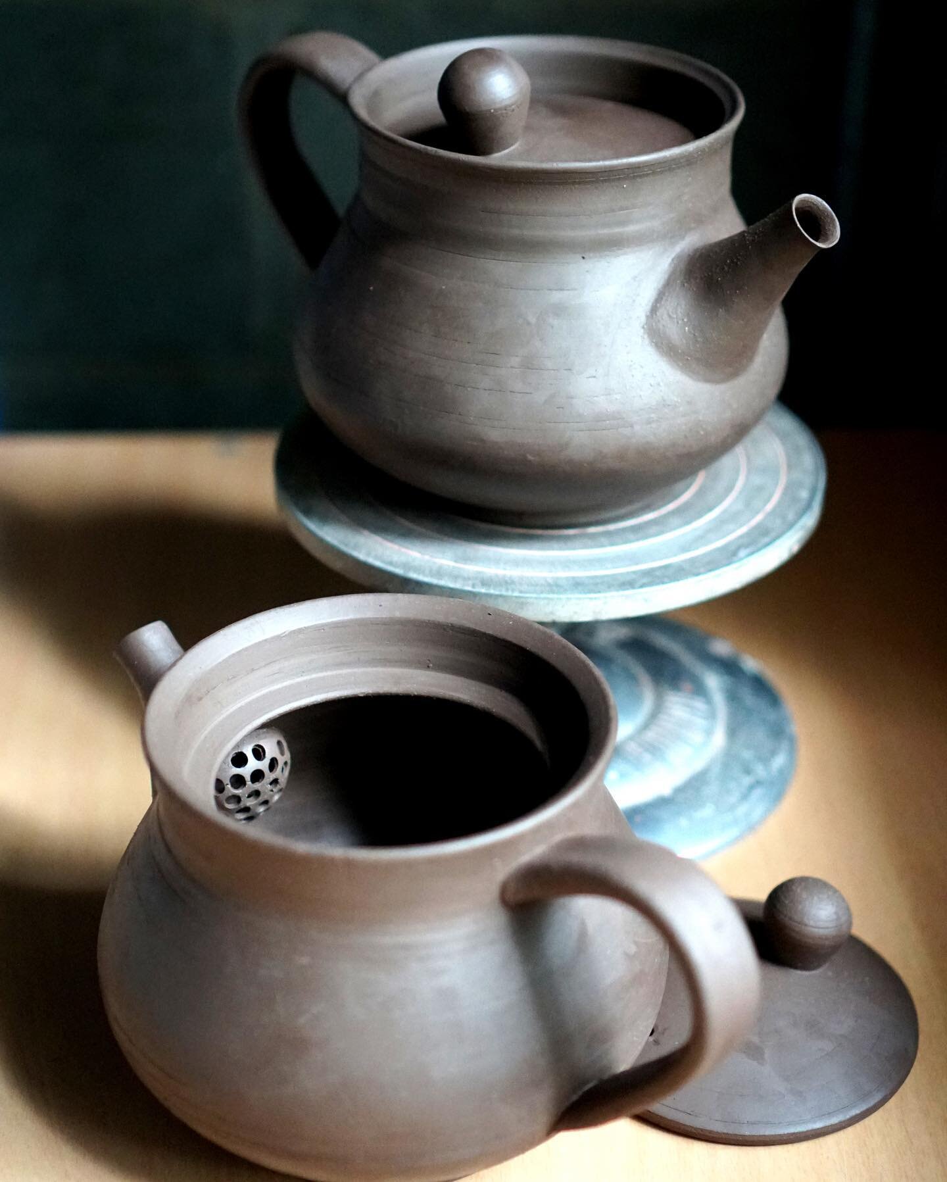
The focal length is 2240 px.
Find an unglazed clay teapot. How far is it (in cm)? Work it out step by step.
Pixel: (534, 270)
Opposite edges: (246, 99), (771, 402)
Apparent size = sqrt((771 - 246)**2 + (402 - 99)**2) = 606 px
Actual size ~ 15.4 cm
Distance = focal length * actual size / apparent size = 2240 * 15.4 / 606 = 56.9 cm
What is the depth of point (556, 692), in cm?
51.3
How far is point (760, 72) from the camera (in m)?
0.77
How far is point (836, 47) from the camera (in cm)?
75.9
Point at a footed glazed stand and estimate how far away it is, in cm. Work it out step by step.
Pixel: (607, 604)
Opposite edges: (280, 443), (791, 722)
Apparent size = sqrt((791 - 280)**2 + (722 - 443)**2) = 582 px
Actual size ~ 16.1 cm
Distance = focal length * actual size / apparent size = 2240 * 16.1 / 582 = 62.0 cm
